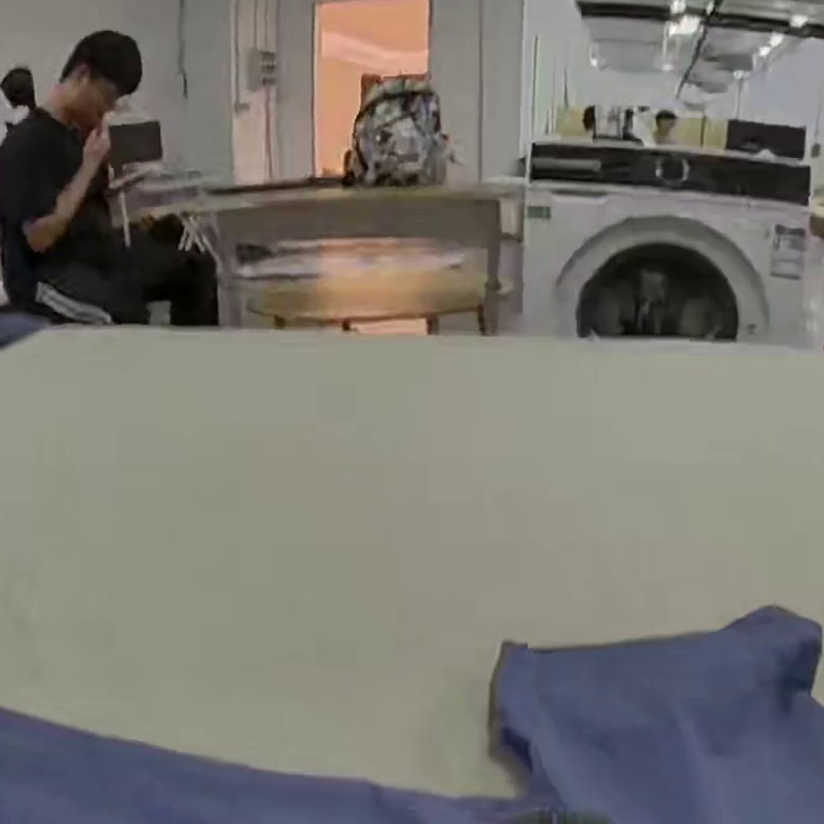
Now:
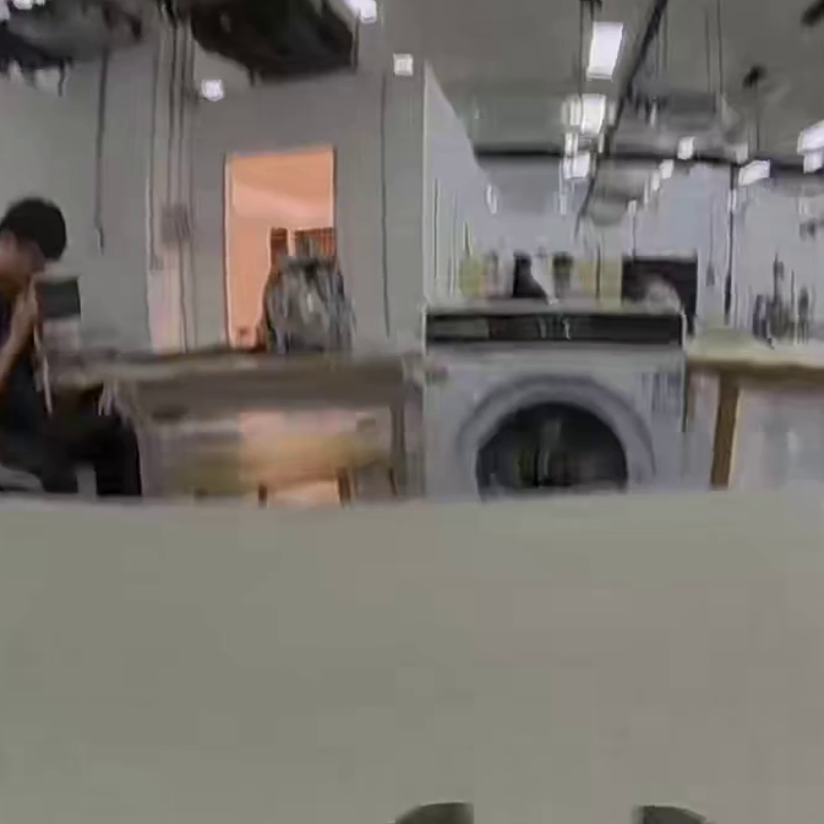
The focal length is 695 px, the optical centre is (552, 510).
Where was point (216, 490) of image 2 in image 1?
[298, 321]
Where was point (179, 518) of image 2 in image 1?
[259, 349]
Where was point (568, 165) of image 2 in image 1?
[674, 26]
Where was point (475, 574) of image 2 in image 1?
[585, 418]
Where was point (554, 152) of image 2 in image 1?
[660, 11]
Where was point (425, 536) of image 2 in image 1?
[532, 382]
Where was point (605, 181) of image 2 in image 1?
[712, 44]
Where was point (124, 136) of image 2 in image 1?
out of view
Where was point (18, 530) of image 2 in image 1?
[86, 362]
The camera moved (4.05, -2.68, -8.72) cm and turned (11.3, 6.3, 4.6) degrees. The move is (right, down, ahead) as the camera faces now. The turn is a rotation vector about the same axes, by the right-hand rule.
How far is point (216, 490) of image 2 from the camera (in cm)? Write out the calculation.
In image 1: (298, 321)
Lens distortion: too large to triangulate
Depth ≈ 169.9 cm
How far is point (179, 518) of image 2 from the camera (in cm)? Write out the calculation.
In image 1: (259, 349)
Lens distortion: too large to triangulate
Depth ≈ 95.2 cm
